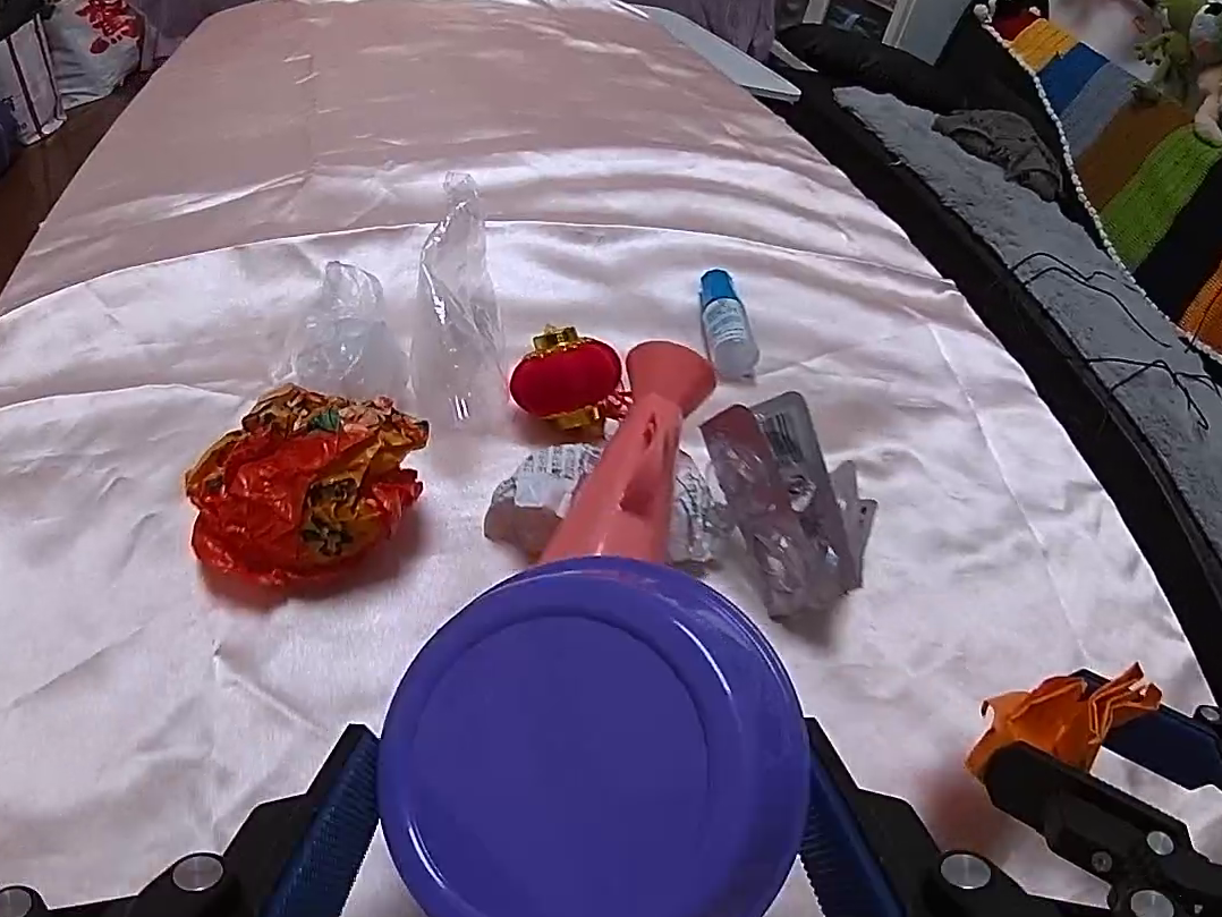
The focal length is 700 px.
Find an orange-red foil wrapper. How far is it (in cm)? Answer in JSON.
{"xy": [296, 493], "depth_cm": 17.0}
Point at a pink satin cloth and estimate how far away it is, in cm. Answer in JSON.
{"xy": [82, 713], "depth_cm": 15.4}
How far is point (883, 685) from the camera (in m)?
0.201
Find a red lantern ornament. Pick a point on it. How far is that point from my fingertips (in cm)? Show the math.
Where the fingertips would meet: at (582, 738), depth: about 13.1 cm
Red lantern ornament: at (567, 380), depth: about 22.0 cm
Ahead = object depth - fingertip depth = 22.0 - 13.1 = 8.9 cm
Right of the fingertips: about -0.5 cm
Down from the fingertips: about -9.1 cm
Straight-line distance = sqrt(ahead^2 + right^2 + down^2) = sqrt(8.9^2 + (-0.5)^2 + (-9.1)^2) = 12.7 cm
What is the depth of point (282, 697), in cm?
17.0
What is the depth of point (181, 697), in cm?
16.4
